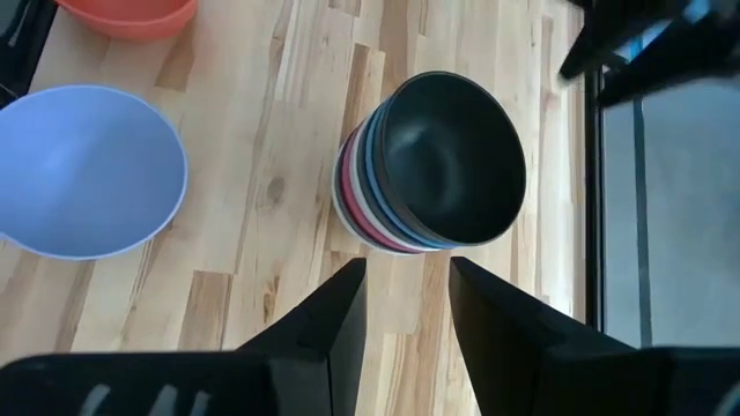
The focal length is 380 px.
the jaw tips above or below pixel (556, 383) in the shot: above
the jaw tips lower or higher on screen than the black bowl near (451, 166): lower
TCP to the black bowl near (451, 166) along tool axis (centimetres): 29.1
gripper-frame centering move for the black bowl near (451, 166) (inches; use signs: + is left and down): [-2.6, 1.7]
